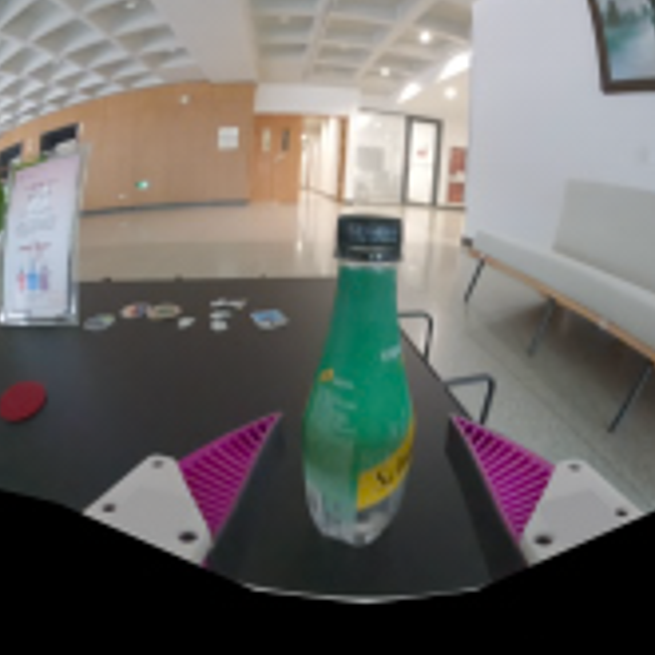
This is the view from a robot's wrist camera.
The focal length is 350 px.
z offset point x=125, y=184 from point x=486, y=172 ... 3.47 metres
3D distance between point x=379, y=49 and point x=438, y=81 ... 1.30 metres
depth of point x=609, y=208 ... 1.29 metres
